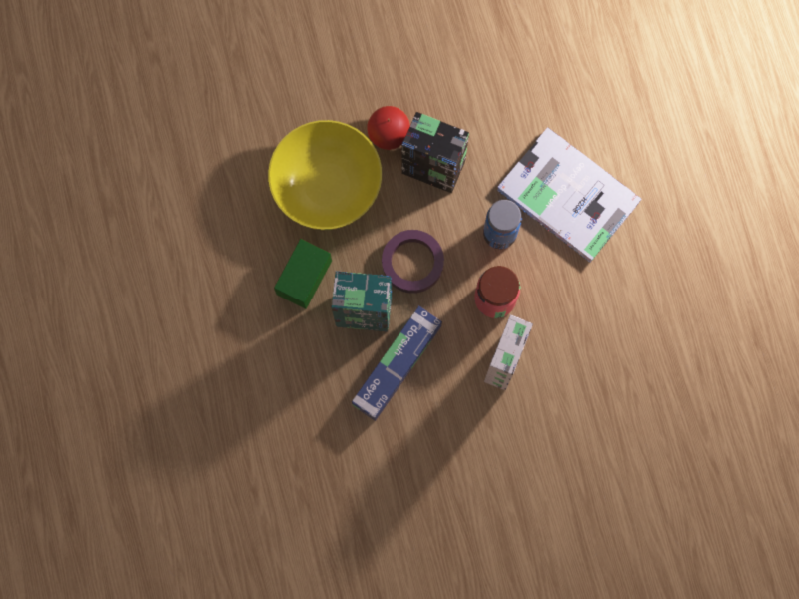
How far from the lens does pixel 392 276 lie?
244.7 cm

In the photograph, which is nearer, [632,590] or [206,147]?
[632,590]

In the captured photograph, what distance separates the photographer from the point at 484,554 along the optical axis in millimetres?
2370

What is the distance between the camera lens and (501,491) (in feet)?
7.847

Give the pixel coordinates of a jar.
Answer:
(502, 224)

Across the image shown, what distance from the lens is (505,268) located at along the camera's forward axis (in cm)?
236.7

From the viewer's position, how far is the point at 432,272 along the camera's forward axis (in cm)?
244.9

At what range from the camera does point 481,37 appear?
2.566 metres

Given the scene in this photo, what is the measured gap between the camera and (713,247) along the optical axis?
2482mm

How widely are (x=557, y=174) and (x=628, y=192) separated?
12.8 centimetres

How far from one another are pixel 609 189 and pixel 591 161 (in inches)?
2.35

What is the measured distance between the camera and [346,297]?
2297 millimetres

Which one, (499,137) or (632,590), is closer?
(632,590)

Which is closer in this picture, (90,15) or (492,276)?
(492,276)

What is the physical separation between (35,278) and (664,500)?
1154 mm

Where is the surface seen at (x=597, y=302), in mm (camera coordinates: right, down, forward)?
(346, 6, 2461)

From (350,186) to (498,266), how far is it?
32.2 cm

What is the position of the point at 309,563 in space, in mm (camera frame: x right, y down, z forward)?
(-152, 443, 2367)

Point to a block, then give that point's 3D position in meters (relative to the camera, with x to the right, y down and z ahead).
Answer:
(303,274), at (-0.165, -0.044, 2.415)
